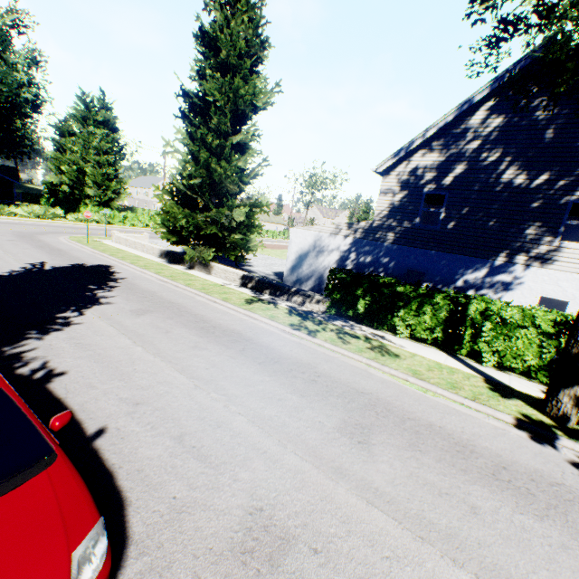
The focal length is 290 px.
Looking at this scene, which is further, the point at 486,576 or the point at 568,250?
the point at 568,250

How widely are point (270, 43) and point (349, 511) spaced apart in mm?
20585

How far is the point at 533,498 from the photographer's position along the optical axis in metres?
4.68

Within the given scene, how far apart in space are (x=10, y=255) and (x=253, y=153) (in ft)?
44.9

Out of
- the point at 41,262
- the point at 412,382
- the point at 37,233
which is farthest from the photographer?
the point at 37,233

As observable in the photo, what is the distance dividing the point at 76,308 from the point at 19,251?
414 inches

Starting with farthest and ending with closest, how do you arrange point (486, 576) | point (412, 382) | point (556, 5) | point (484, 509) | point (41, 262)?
point (41, 262) → point (412, 382) → point (556, 5) → point (484, 509) → point (486, 576)

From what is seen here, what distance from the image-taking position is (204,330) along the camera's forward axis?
925cm

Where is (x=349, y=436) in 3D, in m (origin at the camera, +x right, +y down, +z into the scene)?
(1.13, 2.76, 5.44)

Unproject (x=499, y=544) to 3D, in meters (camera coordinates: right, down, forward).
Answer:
(2.79, 3.38, 3.84)

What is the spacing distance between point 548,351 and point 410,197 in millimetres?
8046

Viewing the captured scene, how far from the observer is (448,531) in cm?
391

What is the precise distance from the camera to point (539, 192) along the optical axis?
10906 millimetres

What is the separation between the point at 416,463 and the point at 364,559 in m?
2.09

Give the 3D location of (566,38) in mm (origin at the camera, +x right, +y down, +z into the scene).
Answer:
(4359, -3946, 4551)

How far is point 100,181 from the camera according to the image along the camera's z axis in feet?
146

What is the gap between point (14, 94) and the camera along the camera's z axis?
26.5 m

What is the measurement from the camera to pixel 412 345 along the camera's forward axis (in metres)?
10.6

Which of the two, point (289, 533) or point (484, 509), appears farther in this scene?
point (484, 509)

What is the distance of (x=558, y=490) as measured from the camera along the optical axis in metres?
4.92

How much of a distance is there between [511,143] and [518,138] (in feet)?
0.80

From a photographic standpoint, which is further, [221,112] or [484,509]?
[221,112]

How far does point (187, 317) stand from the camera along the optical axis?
10.1 meters
